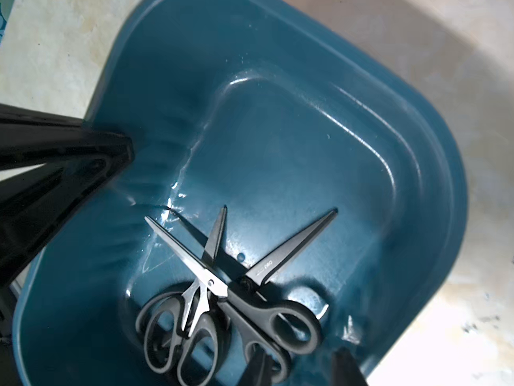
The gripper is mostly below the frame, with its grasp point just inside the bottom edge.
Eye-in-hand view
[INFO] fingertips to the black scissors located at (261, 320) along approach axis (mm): 49
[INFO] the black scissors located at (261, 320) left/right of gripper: left
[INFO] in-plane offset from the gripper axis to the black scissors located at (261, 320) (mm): 15 left / 32 down
